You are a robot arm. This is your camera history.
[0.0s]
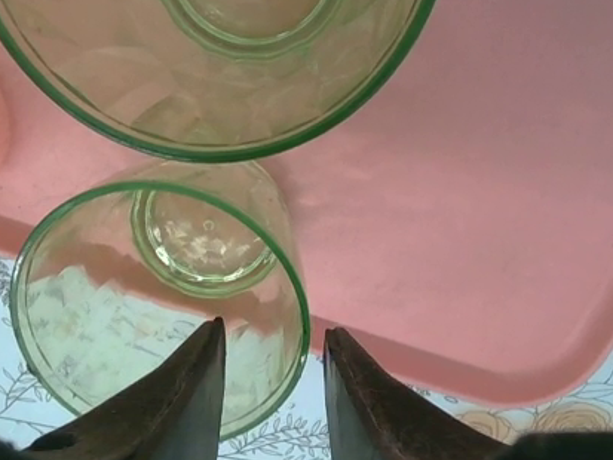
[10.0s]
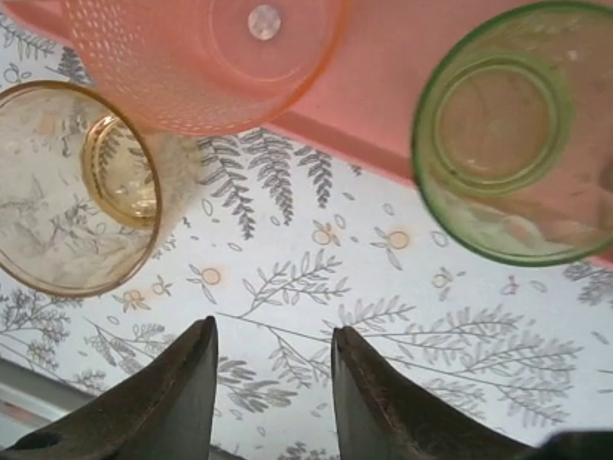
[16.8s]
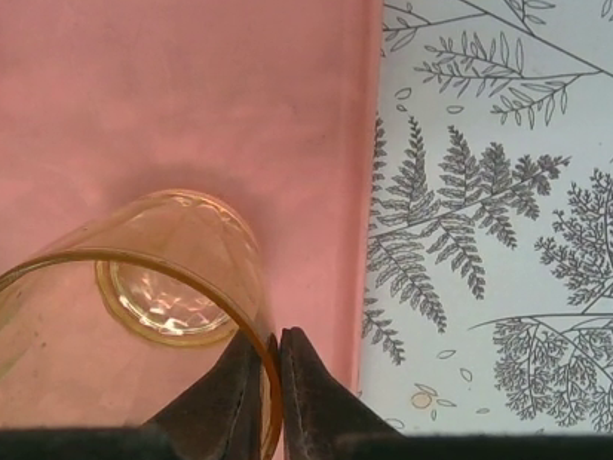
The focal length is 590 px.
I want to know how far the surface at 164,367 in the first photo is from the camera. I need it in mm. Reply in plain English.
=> The scene depth at the surface at 164,367 in the first photo is 108 millimetres.
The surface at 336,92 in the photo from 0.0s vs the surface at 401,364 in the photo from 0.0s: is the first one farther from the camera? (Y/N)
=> N
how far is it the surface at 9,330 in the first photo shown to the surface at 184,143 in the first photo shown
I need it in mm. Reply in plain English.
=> The estimated distance from the surface at 184,143 in the first photo shown to the surface at 9,330 in the first photo shown is 168 millimetres.
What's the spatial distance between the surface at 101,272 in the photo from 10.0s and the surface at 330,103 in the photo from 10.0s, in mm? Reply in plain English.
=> The estimated distance from the surface at 330,103 in the photo from 10.0s to the surface at 101,272 in the photo from 10.0s is 115 millimetres.
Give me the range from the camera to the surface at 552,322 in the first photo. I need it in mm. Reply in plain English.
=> The z-distance from the camera to the surface at 552,322 in the first photo is 223 millimetres.
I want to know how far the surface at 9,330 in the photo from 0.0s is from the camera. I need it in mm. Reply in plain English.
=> The surface at 9,330 in the photo from 0.0s has a depth from the camera of 234 millimetres.
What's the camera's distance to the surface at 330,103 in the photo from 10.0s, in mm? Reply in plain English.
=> The surface at 330,103 in the photo from 10.0s appears at a camera distance of 248 millimetres.
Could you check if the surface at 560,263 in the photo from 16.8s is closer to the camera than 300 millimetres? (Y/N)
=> Y
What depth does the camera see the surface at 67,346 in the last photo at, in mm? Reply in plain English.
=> Seen from the camera, the surface at 67,346 in the last photo lies at a depth of 193 millimetres.
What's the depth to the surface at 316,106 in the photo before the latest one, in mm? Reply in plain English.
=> The surface at 316,106 in the photo before the latest one is at a depth of 249 millimetres.
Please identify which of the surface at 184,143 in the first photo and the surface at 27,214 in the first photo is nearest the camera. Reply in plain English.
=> In the comparison between the surface at 184,143 in the first photo and the surface at 27,214 in the first photo, the closer to the camera is the surface at 184,143 in the first photo.
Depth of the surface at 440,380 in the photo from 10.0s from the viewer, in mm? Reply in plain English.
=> The photo places the surface at 440,380 in the photo from 10.0s at a depth of 275 millimetres.
